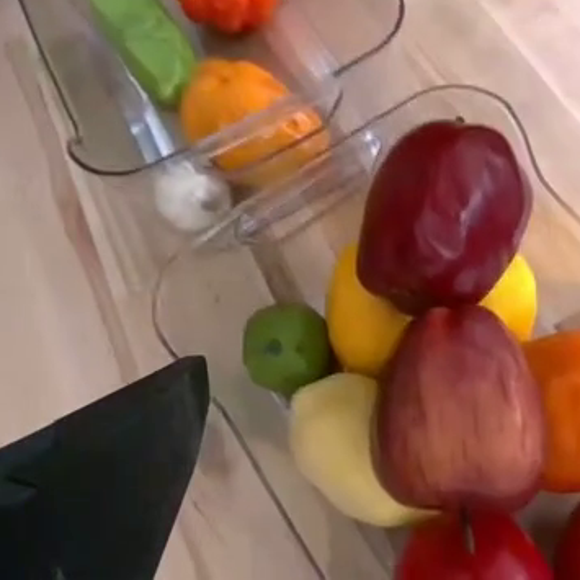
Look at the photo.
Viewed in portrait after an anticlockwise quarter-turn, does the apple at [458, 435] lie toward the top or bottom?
top

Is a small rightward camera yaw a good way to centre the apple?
yes

